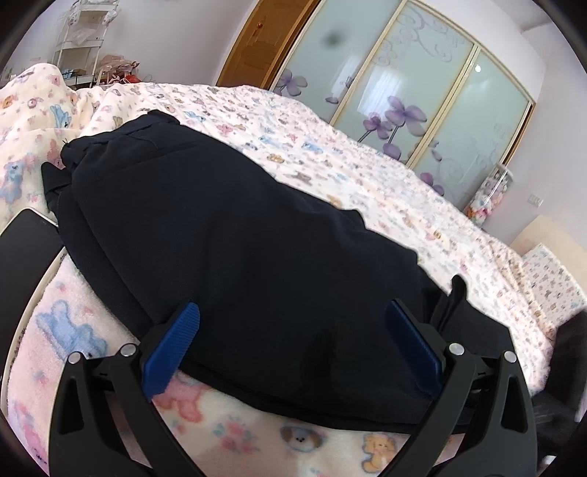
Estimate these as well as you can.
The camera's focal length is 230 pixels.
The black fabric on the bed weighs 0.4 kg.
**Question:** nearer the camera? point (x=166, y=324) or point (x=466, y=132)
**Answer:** point (x=166, y=324)

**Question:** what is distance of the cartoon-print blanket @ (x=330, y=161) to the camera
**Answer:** roughly 49.9 cm

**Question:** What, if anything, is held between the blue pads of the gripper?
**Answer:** Nothing is held between them

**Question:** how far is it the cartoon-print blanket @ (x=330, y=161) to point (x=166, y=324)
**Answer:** roughly 49.3 cm

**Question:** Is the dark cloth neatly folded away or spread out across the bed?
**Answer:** It is mostly spread out across the bed, with some folds and bunching at its ends.

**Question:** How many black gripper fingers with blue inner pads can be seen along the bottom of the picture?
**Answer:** Two

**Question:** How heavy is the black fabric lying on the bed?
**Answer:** The black fabric weighs 0.4 kg.

